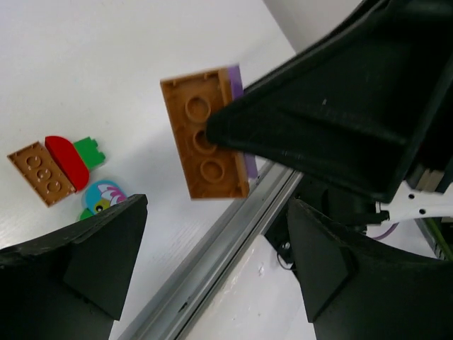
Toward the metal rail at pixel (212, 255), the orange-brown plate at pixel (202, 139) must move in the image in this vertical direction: down.
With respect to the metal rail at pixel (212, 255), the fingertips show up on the right side of the frame.
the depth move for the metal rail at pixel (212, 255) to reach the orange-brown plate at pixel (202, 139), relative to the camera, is closer
